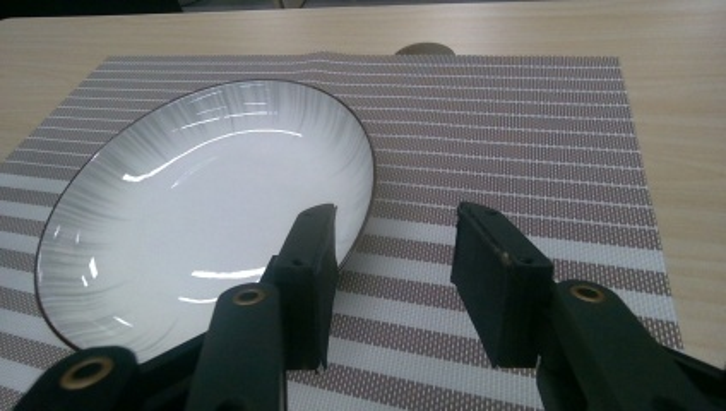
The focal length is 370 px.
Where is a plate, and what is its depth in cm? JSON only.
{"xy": [206, 206], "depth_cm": 23.4}
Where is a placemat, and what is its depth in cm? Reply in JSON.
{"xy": [514, 129], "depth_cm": 23.3}
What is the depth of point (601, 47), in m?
0.266
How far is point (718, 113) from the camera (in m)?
0.217
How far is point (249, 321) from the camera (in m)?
0.062
